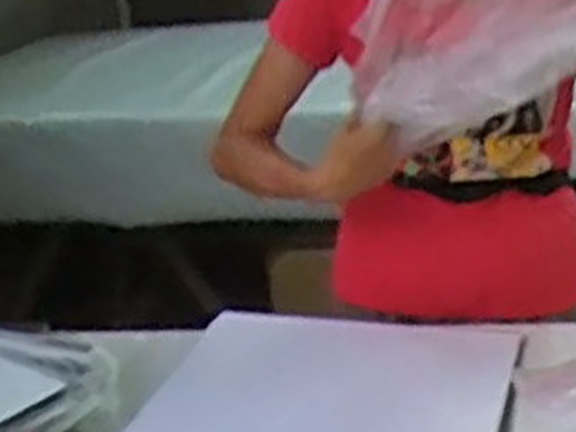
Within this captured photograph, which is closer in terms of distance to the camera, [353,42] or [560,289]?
[353,42]

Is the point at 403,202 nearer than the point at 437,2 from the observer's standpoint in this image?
No

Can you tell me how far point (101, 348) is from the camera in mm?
1189

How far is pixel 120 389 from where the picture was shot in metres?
1.18

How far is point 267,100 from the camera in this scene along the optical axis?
1.22m

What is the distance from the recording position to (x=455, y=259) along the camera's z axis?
1.27 metres

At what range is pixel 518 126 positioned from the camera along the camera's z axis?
1.18 metres

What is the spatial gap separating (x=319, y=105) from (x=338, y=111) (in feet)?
0.10

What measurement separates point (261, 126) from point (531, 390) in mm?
431

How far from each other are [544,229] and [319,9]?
38.4 cm

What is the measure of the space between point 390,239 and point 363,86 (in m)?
0.24

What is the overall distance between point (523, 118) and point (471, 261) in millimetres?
200

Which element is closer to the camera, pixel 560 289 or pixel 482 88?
pixel 482 88

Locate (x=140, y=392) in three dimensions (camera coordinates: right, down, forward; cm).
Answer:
(-16.9, 20.3, 119.8)

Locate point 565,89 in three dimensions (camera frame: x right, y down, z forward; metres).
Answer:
(0.326, -0.149, 1.196)

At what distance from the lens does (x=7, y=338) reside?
1236 millimetres

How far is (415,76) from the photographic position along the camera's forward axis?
1.04m

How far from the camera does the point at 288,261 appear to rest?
263.2cm

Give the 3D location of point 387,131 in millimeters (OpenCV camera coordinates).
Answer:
(102, -87, 1064)

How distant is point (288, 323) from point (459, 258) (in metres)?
0.23

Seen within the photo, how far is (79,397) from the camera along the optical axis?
105.7 cm
